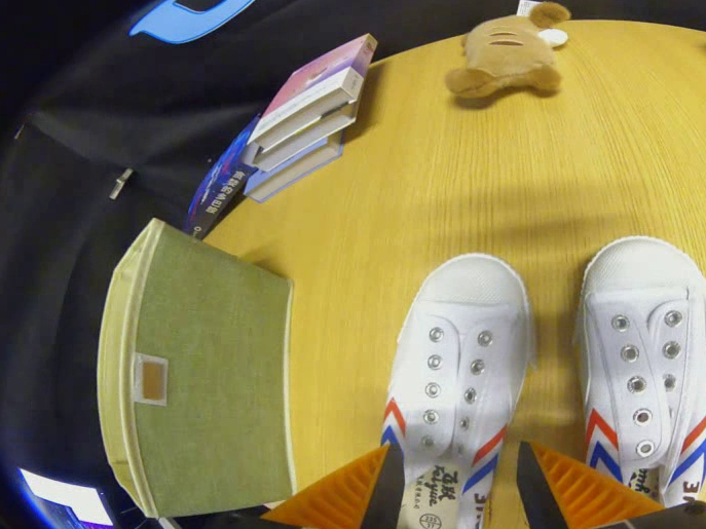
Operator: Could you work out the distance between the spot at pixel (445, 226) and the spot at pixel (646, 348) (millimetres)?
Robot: 194
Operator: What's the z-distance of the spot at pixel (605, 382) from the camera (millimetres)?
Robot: 116
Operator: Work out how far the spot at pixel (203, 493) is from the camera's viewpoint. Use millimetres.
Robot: 198
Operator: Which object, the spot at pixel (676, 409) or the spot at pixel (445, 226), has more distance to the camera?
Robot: spot at pixel (445, 226)
